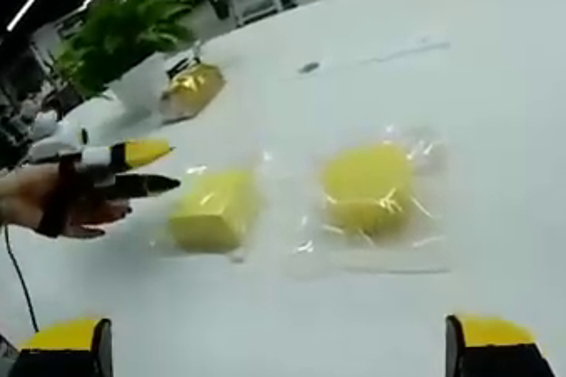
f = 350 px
- Would the potted plant at pixel column 126, row 35 need a longer hook than the yellow block at pixel column 369, row 177 to pull it in to the camera?
- yes
- Sweeping upward from the bottom border of the picture, would the yellow block at pixel column 369, row 177 be reached before the potted plant at pixel column 126, row 35?
- yes
- Sweeping your eyes across this photo in one direction, from which side, right or left, should you start so that the yellow block at pixel column 369, row 177 is seen before the potted plant at pixel column 126, row 35?
- right
- If a background remover erased everything farther away than the nearer of the yellow block at pixel column 369, row 177 and the potted plant at pixel column 126, row 35, would the yellow block at pixel column 369, row 177 survive?
- yes
- Would a coin placed midway between the yellow block at pixel column 369, row 177 and the potted plant at pixel column 126, row 35 be on the right of the potted plant at pixel column 126, row 35 in the photo?
- yes
